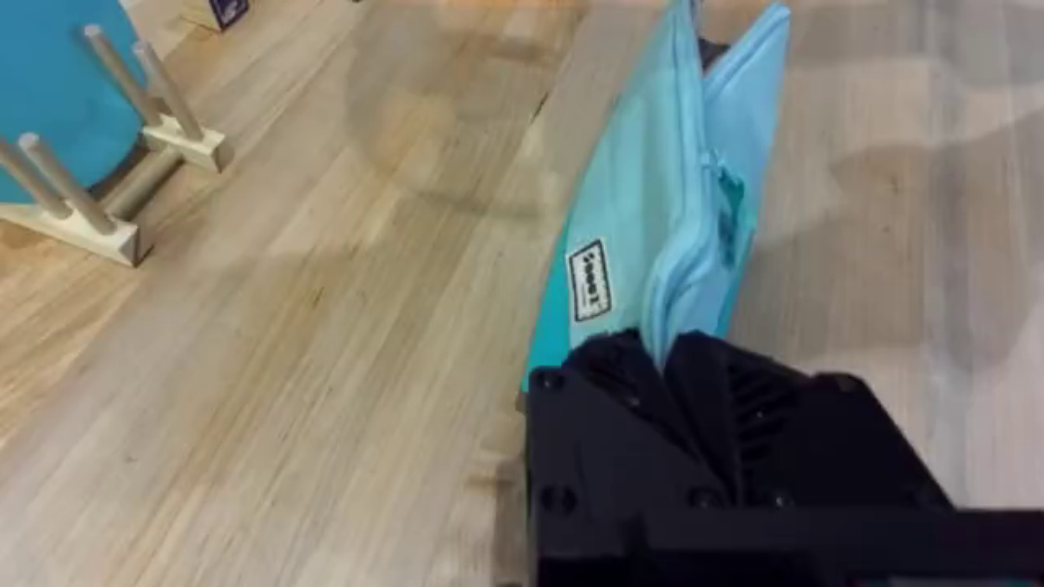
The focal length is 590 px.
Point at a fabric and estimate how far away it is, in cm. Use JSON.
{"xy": [654, 242], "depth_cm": 20.6}
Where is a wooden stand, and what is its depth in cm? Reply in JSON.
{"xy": [67, 214], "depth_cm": 27.8}
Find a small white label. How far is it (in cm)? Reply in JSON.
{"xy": [589, 269], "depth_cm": 22.3}
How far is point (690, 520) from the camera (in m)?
0.089
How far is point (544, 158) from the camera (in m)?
0.337
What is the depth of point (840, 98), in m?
0.376
